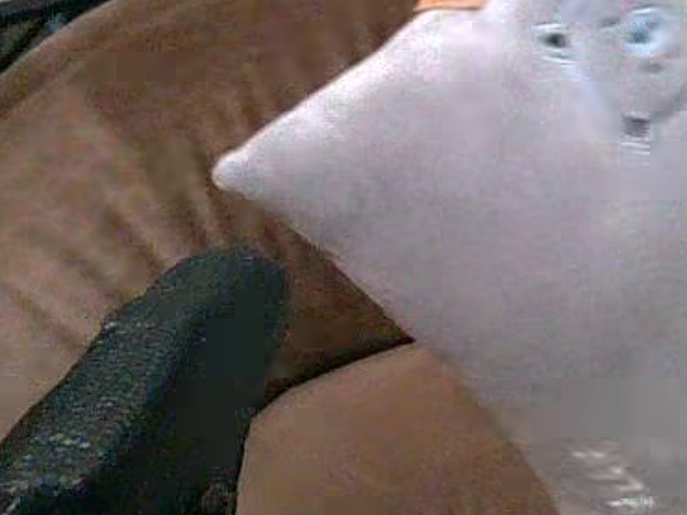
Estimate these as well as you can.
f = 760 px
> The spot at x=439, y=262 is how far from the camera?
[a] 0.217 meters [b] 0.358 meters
[b]
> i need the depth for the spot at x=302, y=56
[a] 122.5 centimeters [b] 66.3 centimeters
[b]
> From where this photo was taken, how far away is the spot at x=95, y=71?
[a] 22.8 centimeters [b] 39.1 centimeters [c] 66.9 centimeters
[c]
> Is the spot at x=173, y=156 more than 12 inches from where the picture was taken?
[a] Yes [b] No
[a]
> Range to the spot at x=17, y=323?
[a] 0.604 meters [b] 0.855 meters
[a]
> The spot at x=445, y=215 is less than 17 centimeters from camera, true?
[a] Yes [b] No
[b]
